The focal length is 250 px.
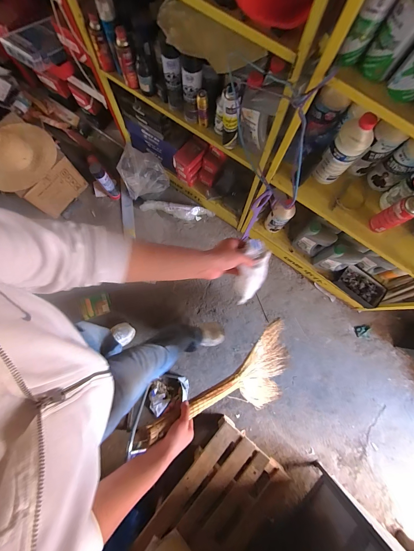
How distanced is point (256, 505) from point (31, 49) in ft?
6.616

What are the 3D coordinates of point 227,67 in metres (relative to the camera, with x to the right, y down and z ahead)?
(0.057, -0.590, 0.706)

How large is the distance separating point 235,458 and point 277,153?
1.268 m

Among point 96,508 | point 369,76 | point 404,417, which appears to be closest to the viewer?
point 96,508

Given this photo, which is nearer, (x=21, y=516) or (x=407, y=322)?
(x=21, y=516)

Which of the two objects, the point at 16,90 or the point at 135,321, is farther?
the point at 16,90

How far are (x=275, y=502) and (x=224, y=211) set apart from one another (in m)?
1.359

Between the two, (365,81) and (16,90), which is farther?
(16,90)

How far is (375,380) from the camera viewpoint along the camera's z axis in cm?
125.0

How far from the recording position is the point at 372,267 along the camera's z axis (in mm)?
1136

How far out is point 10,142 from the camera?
1.140 meters

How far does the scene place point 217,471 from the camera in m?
1.130

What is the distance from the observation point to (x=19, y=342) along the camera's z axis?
219 mm

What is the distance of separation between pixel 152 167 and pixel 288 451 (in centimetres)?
156.0

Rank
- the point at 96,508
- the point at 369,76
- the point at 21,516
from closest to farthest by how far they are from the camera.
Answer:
the point at 21,516 < the point at 96,508 < the point at 369,76

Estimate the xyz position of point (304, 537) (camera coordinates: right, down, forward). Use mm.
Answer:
(390, 1054, 999)

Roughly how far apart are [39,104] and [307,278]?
1.862 metres

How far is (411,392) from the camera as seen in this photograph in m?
1.220

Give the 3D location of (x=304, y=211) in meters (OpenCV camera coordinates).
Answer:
(0.471, -0.308, 1.204)

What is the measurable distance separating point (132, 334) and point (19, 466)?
1.188 metres

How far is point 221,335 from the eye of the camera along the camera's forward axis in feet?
4.014

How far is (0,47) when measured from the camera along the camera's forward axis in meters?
1.437

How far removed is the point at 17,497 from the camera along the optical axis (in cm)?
16.4
